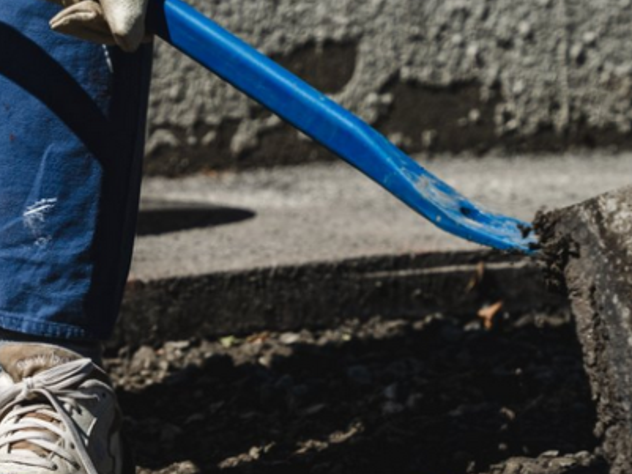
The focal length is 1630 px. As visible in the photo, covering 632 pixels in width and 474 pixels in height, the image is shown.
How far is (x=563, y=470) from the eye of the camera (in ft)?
6.59

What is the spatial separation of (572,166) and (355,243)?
118cm

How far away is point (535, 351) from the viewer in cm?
257

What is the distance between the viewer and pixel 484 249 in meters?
2.83

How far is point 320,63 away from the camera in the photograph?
380cm

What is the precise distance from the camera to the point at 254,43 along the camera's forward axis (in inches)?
146

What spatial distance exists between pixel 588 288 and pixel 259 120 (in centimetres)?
216

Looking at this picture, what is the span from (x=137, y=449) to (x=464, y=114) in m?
1.98

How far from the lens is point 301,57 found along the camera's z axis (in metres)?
3.77

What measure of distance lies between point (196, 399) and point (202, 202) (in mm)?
1089

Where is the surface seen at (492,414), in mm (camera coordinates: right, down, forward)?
(243, 245, 2263)

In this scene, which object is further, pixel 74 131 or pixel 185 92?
pixel 185 92

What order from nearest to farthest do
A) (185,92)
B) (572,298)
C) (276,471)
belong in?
1. (572,298)
2. (276,471)
3. (185,92)

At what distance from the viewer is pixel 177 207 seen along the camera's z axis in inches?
131

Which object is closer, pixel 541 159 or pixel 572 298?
pixel 572 298

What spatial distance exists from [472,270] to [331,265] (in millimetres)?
257

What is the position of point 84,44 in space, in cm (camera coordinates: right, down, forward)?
(-24, -20, 171)

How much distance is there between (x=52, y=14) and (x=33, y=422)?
0.43 m

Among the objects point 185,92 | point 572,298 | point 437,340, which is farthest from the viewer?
point 185,92

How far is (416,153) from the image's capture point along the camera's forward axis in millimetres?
3921

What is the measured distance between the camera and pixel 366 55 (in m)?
3.82

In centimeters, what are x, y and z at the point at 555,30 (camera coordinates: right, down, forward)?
(59, -51, 399)

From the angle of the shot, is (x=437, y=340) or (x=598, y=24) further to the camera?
(x=598, y=24)
